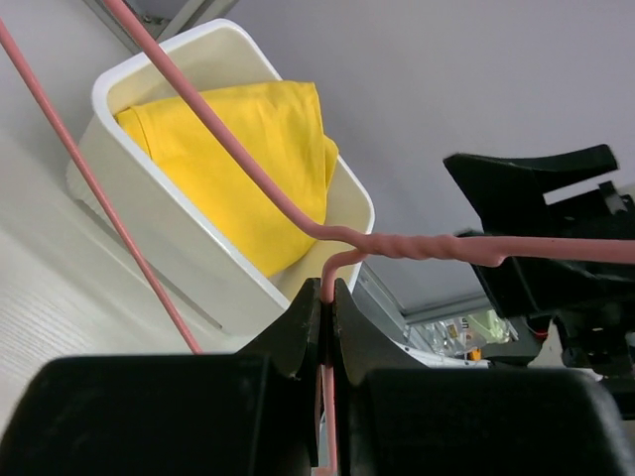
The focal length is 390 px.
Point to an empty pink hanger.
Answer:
(238, 159)

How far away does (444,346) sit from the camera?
3.185 ft

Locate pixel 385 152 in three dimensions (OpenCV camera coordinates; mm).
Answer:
(104, -143, 641)

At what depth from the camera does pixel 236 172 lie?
496 millimetres

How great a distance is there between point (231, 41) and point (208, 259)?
29.4 centimetres

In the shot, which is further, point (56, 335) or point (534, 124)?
point (534, 124)

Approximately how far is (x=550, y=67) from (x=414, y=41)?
0.582 feet

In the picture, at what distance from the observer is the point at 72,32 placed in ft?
1.65

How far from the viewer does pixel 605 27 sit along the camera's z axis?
45.0 cm

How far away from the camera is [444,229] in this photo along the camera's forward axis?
0.71 meters

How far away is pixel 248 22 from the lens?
21.82 inches

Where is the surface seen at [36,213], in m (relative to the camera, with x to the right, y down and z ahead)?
(-0.300, -0.026, 0.402)

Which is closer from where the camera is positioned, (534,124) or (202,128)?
(202,128)

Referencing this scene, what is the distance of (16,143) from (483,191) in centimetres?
46.6

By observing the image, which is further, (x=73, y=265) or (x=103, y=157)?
(x=73, y=265)

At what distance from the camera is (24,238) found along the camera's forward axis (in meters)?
0.39

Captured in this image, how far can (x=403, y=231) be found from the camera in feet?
2.44

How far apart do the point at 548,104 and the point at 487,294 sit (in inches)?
15.61
